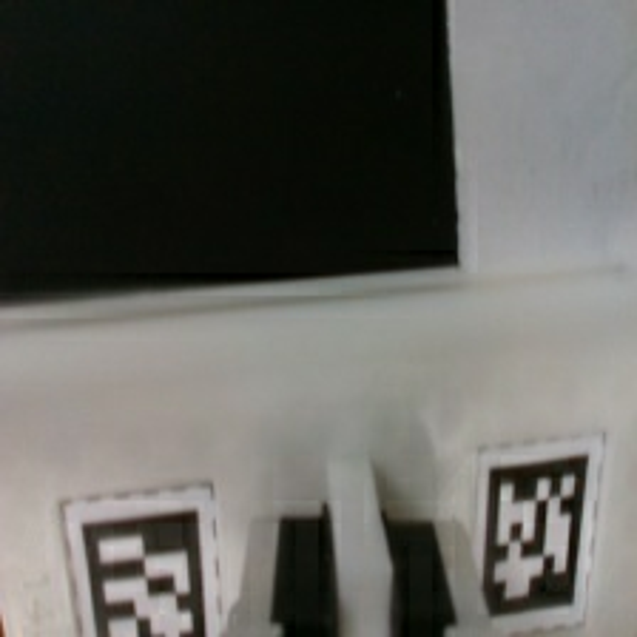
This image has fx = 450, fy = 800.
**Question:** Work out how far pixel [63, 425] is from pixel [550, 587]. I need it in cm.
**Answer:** 8.5

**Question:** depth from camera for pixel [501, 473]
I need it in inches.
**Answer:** 3.1

